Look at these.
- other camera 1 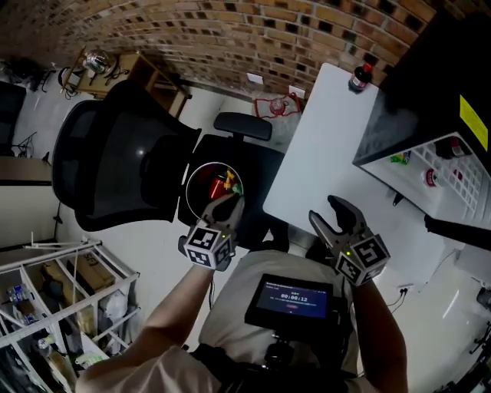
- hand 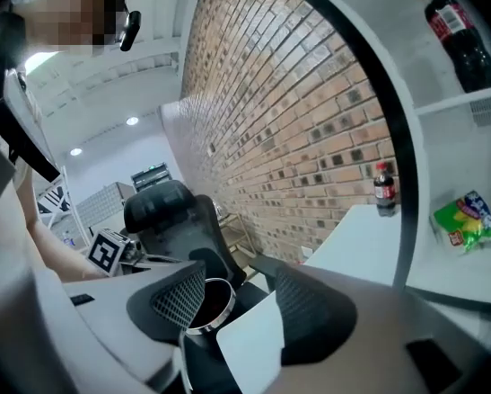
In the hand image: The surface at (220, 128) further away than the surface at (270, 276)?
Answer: Yes.
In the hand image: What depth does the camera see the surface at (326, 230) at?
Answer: About 0.621 m.
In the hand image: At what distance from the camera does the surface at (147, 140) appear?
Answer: About 3.412 m.
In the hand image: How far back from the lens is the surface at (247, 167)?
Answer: About 1.000 m.
